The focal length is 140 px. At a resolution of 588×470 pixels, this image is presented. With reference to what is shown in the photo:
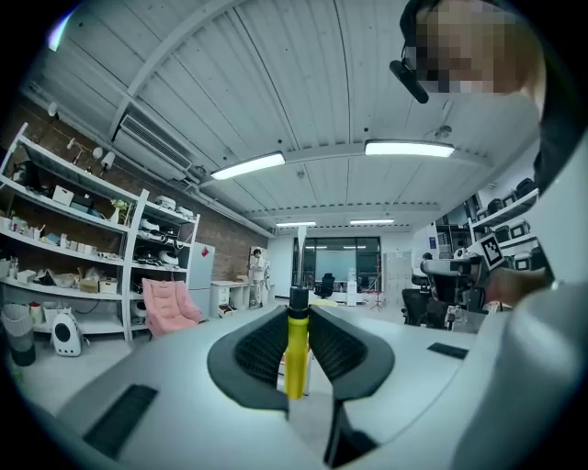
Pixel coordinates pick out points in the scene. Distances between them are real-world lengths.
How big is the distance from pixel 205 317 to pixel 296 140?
3.44 meters

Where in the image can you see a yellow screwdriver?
[295, 359]

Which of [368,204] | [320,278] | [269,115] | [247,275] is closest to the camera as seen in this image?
[269,115]

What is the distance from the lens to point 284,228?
18.623 ft

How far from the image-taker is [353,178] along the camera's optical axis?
241.9 centimetres

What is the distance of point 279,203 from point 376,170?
7.950 ft

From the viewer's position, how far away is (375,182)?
7.932ft

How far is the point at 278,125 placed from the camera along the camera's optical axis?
1.48m

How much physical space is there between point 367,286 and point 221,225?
5.28 metres

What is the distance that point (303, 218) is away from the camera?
4.62 metres

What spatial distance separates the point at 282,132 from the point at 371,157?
1.39m

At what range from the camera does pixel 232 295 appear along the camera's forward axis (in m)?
3.52

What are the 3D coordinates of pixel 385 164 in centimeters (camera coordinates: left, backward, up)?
(-149.9, -193.8, 120.4)

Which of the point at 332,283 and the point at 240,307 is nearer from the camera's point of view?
the point at 240,307

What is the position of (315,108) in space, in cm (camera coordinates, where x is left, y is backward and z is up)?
(-22.4, -123.8, 145.3)

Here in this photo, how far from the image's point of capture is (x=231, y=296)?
11.527ft

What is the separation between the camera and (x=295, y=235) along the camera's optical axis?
560.9 cm

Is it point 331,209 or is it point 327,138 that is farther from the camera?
point 331,209
